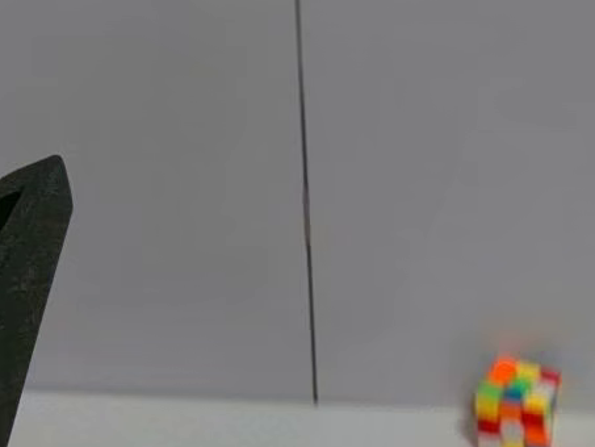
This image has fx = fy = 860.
1. Where along the depth axis is the spot at x=384, y=259, counting from the camera? Tell me briefly.
Approximately 686 millimeters.
2. What's the distance from my viewpoint to the spot at x=390, y=262? Tell me briefly.
Somewhere near 684 millimeters.
3. For this photo, is the spot at x=88, y=343 or the spot at x=529, y=0 closer to the camera? Tell me briefly.
the spot at x=529, y=0
4. From this vantage point, how far off is the spot at x=258, y=255? Tell me briefly.
Roughly 700 millimeters from the viewpoint.
